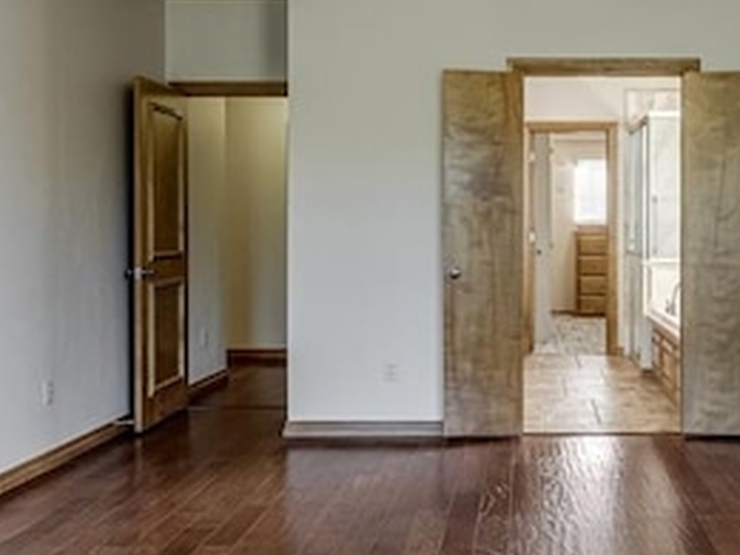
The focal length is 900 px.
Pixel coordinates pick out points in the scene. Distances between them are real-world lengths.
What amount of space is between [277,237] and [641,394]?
3.36 m

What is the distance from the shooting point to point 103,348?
5.31m

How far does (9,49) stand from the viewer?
14.3ft

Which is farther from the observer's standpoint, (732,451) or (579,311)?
(579,311)

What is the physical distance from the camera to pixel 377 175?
5.09m

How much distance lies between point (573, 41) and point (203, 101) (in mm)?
3076

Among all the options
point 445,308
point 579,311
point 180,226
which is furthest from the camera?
point 579,311

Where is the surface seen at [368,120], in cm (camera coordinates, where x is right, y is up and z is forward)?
(1, 88, 508)

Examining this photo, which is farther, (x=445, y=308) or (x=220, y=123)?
(x=220, y=123)

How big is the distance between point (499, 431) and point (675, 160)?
3.34m

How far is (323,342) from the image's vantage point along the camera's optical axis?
17.0ft

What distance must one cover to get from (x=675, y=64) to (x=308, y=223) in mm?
2240

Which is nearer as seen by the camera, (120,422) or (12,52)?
(12,52)

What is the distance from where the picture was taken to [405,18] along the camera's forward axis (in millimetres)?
5015

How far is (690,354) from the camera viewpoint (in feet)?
15.8

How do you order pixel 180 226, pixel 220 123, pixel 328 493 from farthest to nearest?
pixel 220 123 → pixel 180 226 → pixel 328 493

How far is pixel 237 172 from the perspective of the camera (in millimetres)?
7868

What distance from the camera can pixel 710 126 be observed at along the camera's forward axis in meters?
4.69

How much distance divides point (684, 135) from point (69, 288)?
3335 millimetres

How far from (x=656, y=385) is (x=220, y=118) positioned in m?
3.89

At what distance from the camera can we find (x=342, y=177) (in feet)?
16.8

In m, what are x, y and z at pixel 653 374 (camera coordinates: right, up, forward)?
(2.26, -0.77, 6.94)

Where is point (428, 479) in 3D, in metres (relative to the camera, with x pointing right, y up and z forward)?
(0.29, -0.94, 4.28)
